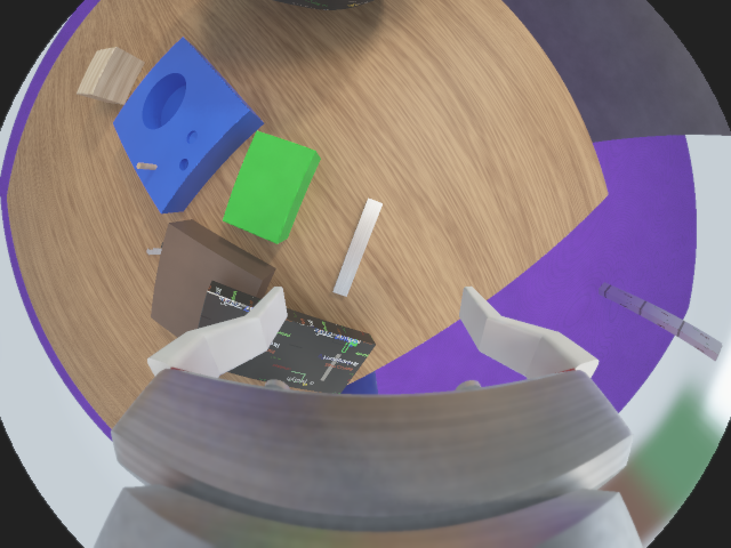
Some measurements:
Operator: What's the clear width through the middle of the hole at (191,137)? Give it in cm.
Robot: 1.0 cm
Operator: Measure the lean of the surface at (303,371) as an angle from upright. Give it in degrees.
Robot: 71 degrees
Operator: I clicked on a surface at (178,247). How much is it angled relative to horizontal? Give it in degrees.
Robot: 0 degrees
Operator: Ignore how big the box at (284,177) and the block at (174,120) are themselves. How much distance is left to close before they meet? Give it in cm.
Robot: 1.5 cm
